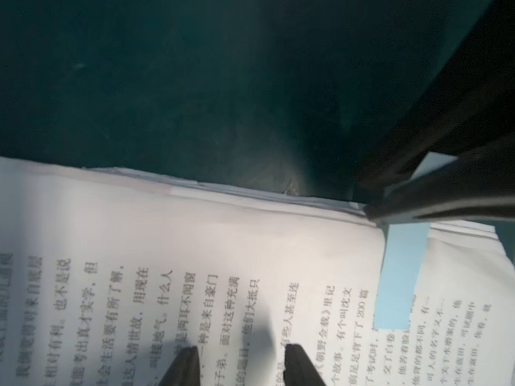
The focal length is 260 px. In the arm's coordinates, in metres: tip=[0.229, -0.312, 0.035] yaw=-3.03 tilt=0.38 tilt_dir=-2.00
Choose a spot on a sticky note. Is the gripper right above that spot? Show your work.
Sticky note: pixel (400, 273)
Going straight down, the gripper lands at: (239, 320)
Gap right in the picture ~ 0.075 m
Gap up in the picture ~ 0.013 m
Picture right, in the arm's axes = (cos(yaw), sin(yaw)) = (cos(-3.03), sin(-3.03)) = (-0.994, -0.111)
Picture up, in the arm's axes = (-sin(yaw), cos(yaw)) = (0.111, -0.994)
Move = gap right * picture right + gap up * picture up = 0.075 * (-0.994, -0.111) + 0.013 * (0.111, -0.994) = (-0.073, -0.021) m
New position = tip + move = (0.229, -0.312) + (-0.073, -0.021) = (0.156, -0.333) m
Distance to move = sqrt((-0.073)**2 + (-0.021)**2) = 0.076 m
Lined up (within 0.02 m)? 0.076 >= 0.02, so no
